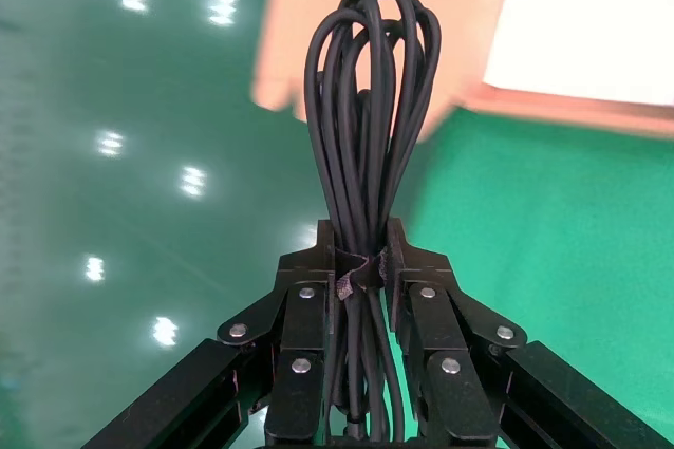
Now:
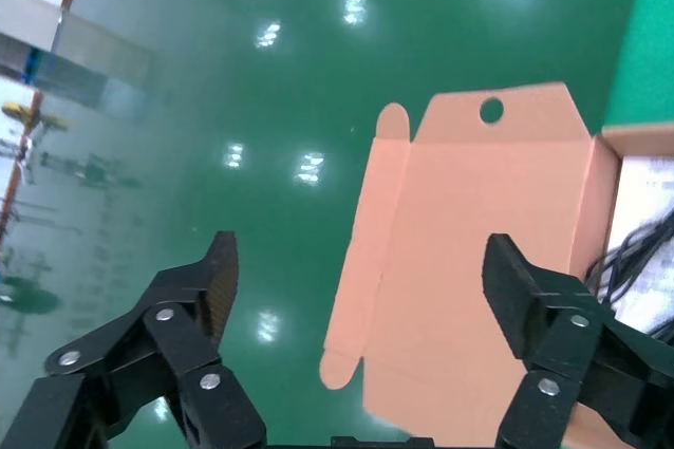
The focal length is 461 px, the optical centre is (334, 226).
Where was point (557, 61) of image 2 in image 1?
out of view
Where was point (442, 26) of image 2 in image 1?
out of view
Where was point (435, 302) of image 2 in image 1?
out of view
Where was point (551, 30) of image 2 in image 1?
out of view
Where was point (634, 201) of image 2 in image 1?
out of view
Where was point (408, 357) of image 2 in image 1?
[301, 48]
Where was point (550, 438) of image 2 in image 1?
on the gripper
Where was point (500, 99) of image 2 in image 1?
out of view
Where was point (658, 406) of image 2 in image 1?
on the gripper
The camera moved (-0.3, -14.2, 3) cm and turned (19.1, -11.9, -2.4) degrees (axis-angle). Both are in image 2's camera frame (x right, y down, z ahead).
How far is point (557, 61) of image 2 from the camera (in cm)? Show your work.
Same point in image 1: out of view, so can't triangulate
Depth ≈ 42.9 cm
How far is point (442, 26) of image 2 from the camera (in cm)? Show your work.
Same point in image 1: out of view, so can't triangulate
Depth ≈ 53.3 cm
